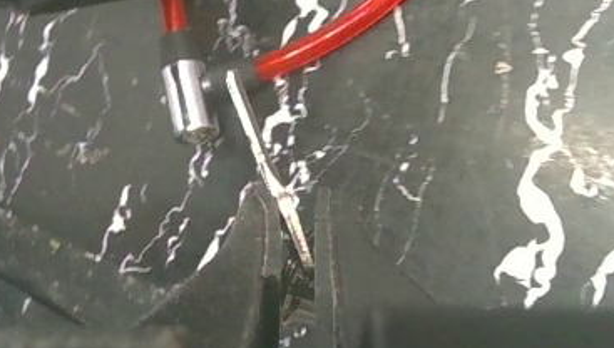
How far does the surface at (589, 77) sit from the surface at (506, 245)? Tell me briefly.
Straight line: 84 millimeters.
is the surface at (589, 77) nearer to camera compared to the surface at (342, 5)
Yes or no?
Yes.
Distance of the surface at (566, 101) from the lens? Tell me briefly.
Depth: 325 millimeters.
